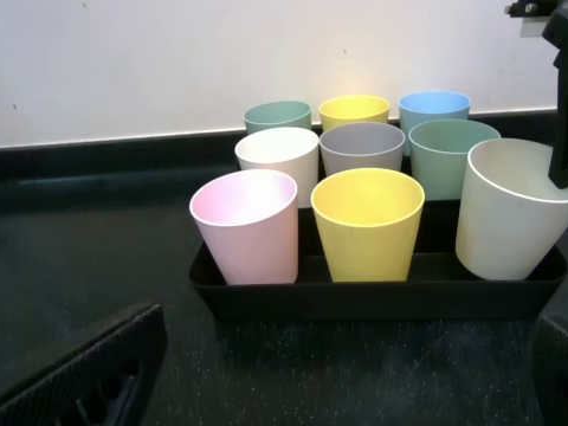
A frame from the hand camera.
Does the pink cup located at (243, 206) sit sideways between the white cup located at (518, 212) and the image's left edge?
yes
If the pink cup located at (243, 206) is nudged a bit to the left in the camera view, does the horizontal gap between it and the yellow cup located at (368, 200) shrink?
no
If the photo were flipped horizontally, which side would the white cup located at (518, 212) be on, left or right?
left
